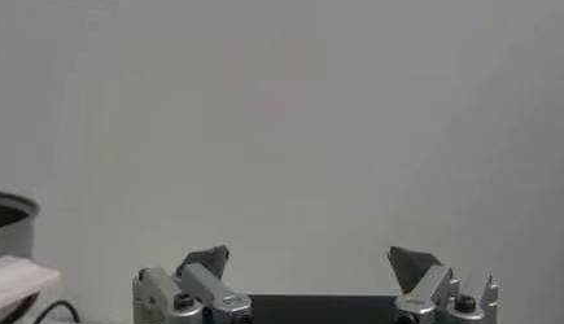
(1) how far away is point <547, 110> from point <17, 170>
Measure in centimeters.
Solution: about 75.4 cm
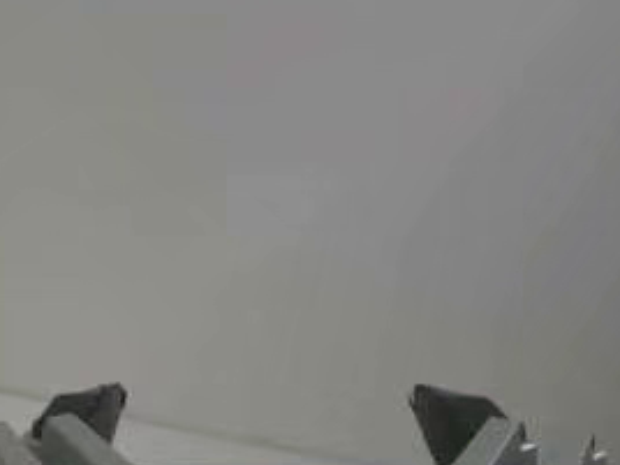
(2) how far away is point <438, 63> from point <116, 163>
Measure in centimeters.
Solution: about 26.5 cm
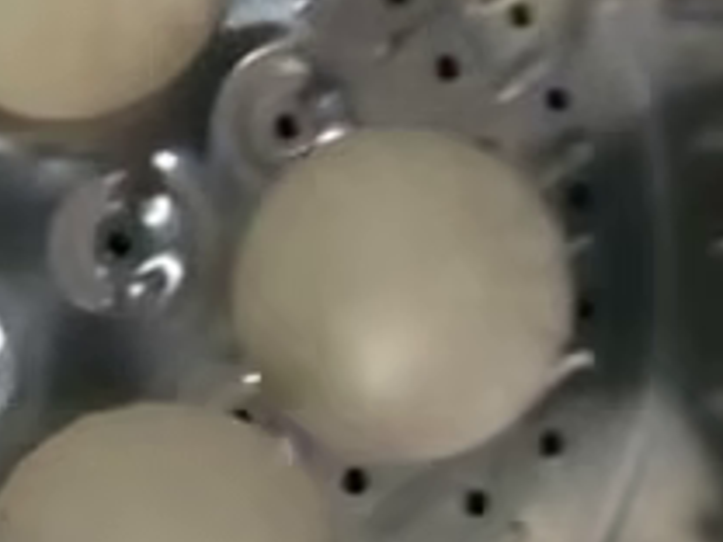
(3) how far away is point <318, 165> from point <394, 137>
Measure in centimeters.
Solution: about 1.7 cm
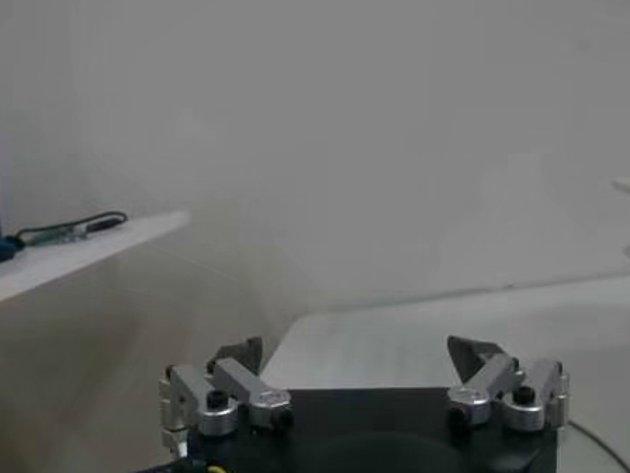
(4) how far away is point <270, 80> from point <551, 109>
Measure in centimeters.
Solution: about 40.4 cm
